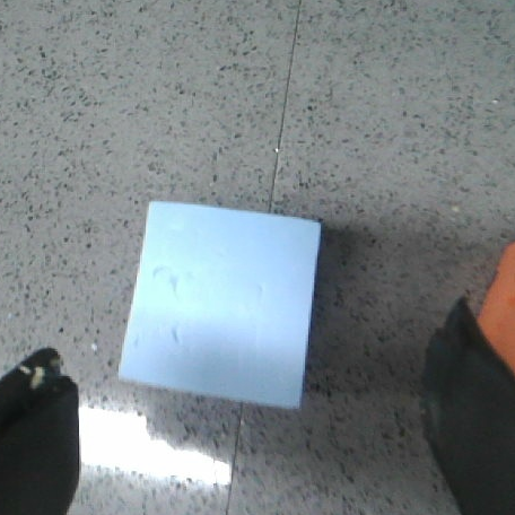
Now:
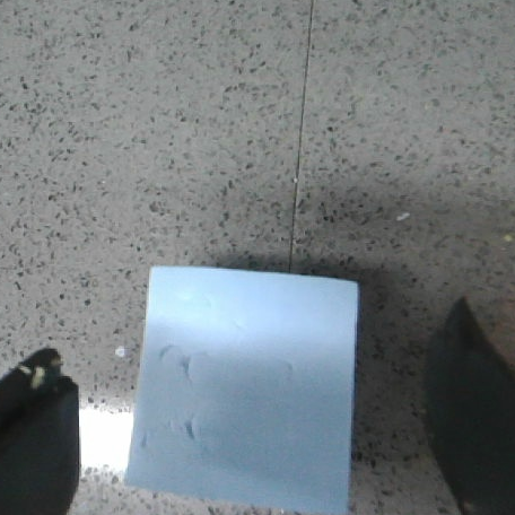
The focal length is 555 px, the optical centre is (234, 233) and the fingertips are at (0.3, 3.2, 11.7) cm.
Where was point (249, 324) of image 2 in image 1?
[230, 253]
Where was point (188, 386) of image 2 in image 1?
[175, 300]
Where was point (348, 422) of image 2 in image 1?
[305, 333]
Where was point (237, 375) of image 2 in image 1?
[217, 293]
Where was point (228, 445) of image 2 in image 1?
[206, 348]
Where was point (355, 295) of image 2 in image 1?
[317, 233]
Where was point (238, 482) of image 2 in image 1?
[212, 377]
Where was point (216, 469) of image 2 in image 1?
[194, 366]
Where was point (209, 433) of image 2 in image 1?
[190, 337]
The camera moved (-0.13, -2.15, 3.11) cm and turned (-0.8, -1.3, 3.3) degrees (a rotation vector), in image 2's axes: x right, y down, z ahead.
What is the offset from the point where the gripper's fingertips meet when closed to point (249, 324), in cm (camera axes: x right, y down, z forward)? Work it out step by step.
Match in image 1: (230, 253)
Lens distortion: small
Without the rotation = (230, 253) rotated by (0.8, 1.3, -3.3) degrees = (244, 245)
Disparity in y = 245 - 324 = -79 px
Pixels from centre = 245 - 233 = 12 px
Depth = (focal length · move down - pixels from centre · move ahead) / disparity = (555 · (-2.15) - 12 · 3.11) / (-79) = (-1193.25 - 37.32) / (-79) = -1230.57 / (-79) = 15.6 cm
Right of the camera = (x - centre x) · depth / focal length = (249 - 234) · 15.6 / 555 = 0.4 cm
Down from the camera = (y - centre y) · depth / focal length = (324 - 233) · 15.6 / 555 = 2.6 cm
Offset = (right, down, depth) - fingertips = (0.4, 2.6, 15.6) - (0.3, 3.2, 11.7) = (0.1, -0.6, 3.9) cm
Is that point where the fingertips would close? no
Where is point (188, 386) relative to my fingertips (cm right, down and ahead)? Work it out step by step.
Match in image 1: (175, 300)
Lens distortion: small
Without the rotation = (175, 300) rotated by (0.8, 1.3, -3.3) degrees = (191, 295)
Disparity in y = 295 - 386 = -91 px
Pixels from centre = 295 - 233 = 62 px
Depth = (focal length · move down - pixels from centre · move ahead) / disparity = (555 · (-2.15) - 62 · 3.11) / (-91) = (-1193.25 - 192.82) / (-91) = -1386.07 / (-91) = 15.2 cm
Right of the camera = (x - centre x) · depth / focal length = (188 - 234) · 15.2 / 555 = -1.3 cm
Down from the camera = (y - centre y) · depth / focal length = (386 - 233) · 15.2 / 555 = 4.2 cm
Offset = (right, down, depth) - fingertips = (-1.3, 4.2, 15.2) - (0.3, 3.2, 11.7) = (-1.6, 1.0, 3.5) cm
Is that point where the fingertips would close? no
